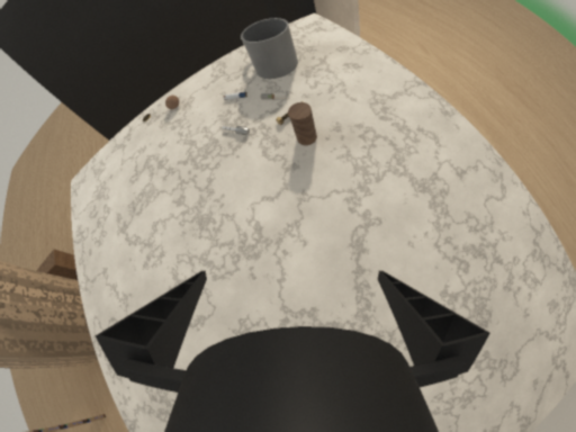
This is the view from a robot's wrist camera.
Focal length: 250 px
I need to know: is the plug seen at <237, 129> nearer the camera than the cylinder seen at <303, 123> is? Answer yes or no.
no
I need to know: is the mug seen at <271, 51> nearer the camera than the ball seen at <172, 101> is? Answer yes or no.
yes
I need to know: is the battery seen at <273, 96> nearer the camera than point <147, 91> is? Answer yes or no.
yes
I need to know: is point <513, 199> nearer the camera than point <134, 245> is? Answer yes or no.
yes
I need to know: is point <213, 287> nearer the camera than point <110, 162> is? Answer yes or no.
yes
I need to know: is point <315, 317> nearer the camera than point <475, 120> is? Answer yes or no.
yes
